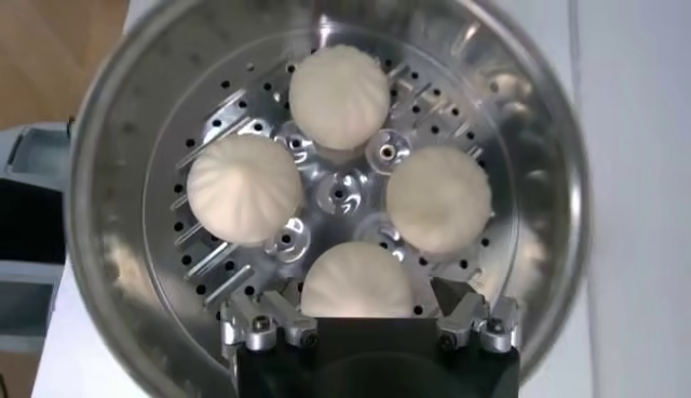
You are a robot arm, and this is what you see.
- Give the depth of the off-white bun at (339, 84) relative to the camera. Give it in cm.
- Looks like 23.7 cm.
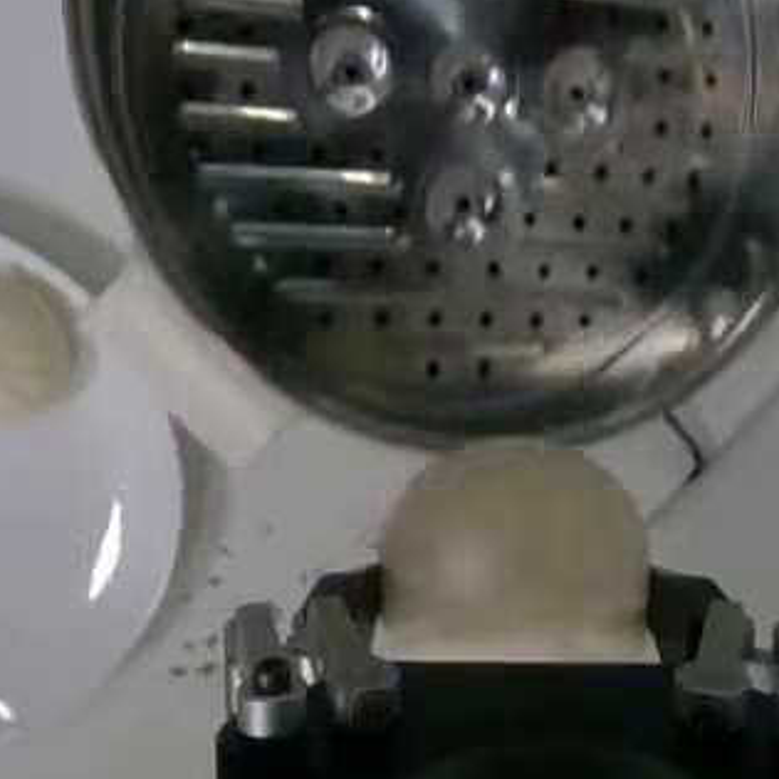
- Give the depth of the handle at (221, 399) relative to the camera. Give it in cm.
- Looks like 35.4 cm.
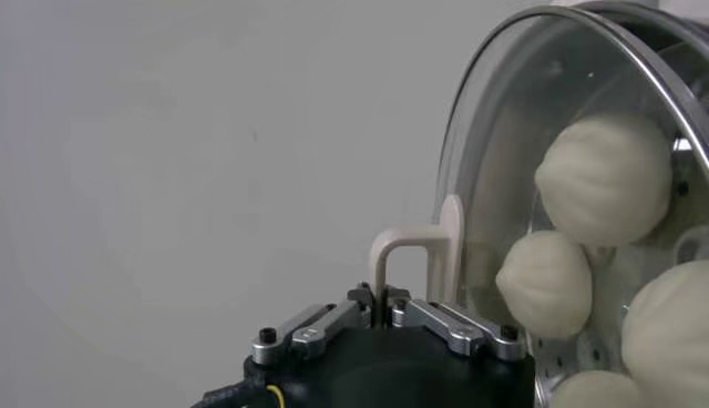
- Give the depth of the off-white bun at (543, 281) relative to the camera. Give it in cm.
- Looks like 24.8 cm.
